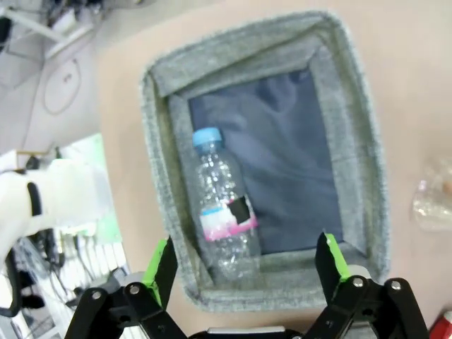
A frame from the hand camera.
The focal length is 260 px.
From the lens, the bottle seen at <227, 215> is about 26.5 cm away.
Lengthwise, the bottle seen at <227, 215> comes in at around 16.7 cm.
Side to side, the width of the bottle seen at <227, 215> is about 5.4 cm.
